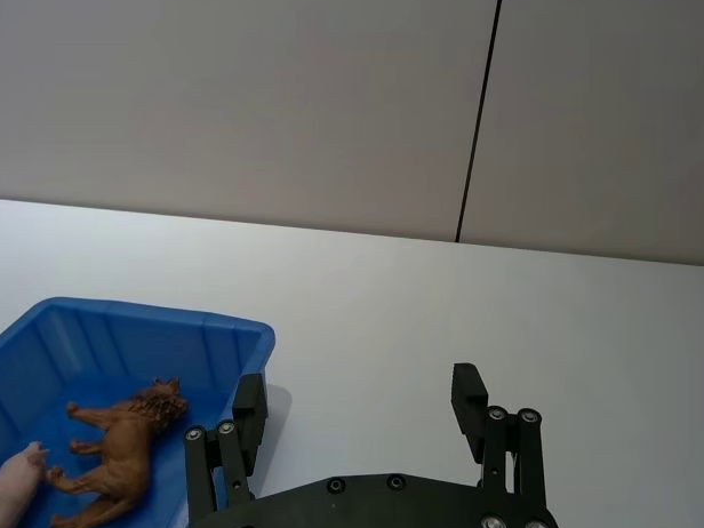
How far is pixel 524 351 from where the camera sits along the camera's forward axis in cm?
39.5

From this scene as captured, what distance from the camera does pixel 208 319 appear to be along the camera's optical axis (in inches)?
12.24

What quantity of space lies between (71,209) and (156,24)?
265 mm

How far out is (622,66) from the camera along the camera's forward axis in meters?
0.420

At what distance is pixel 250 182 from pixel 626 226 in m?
0.438

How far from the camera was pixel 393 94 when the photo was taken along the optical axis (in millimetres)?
465

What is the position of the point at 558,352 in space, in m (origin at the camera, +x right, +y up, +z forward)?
(0.181, -0.078, 0.395)

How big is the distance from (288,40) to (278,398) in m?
0.343

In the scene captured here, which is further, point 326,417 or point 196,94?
point 196,94

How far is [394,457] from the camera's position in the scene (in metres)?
0.309

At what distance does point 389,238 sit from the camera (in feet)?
1.759

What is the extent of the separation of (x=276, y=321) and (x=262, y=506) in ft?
1.032

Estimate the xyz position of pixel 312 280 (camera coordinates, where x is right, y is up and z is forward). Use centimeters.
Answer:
(-4.1, -1.7, 46.8)

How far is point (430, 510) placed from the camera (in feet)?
0.340

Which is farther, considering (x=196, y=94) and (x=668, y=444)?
(x=196, y=94)

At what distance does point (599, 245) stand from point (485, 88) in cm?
23.3

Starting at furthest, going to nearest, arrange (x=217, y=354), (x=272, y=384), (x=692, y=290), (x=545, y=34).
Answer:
(x=692, y=290)
(x=545, y=34)
(x=272, y=384)
(x=217, y=354)

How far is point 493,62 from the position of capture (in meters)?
0.436

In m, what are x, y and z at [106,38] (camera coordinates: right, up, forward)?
(-0.257, 0.237, 0.465)

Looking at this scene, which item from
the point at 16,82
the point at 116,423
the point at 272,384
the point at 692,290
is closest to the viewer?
the point at 116,423

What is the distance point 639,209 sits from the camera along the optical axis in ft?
1.627

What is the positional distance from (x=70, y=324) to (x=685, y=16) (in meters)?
0.560

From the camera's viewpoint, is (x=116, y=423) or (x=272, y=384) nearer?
(x=116, y=423)
